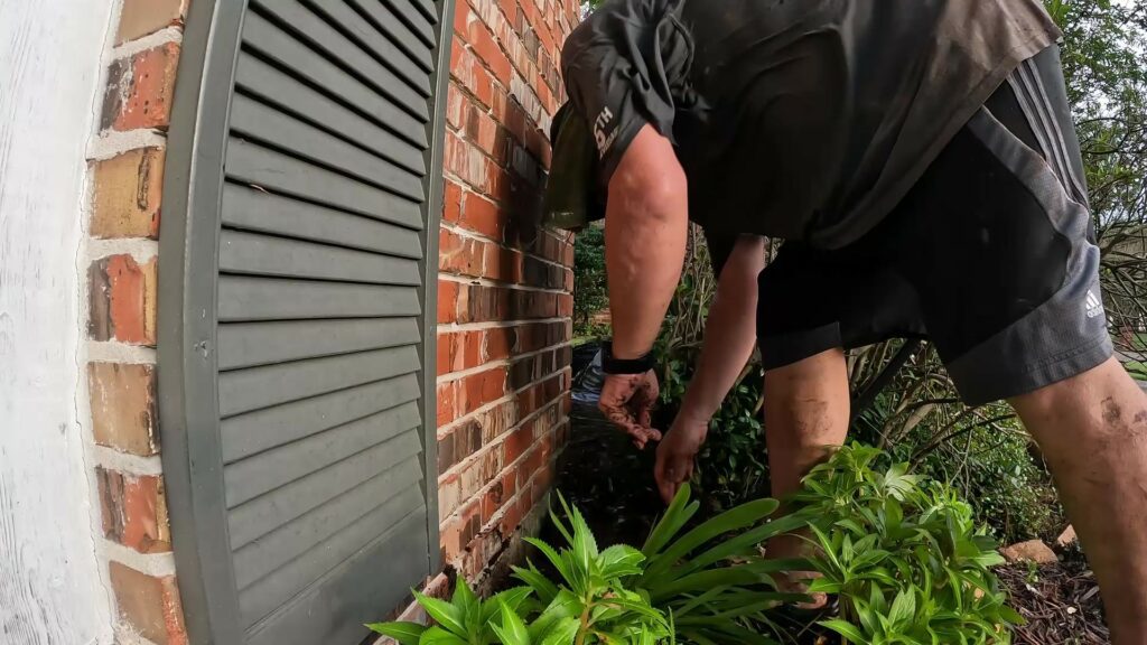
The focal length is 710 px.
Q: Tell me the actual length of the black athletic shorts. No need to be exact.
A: 464 millimetres
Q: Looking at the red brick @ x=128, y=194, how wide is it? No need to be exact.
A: 81 millimetres
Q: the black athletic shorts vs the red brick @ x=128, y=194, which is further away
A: the black athletic shorts
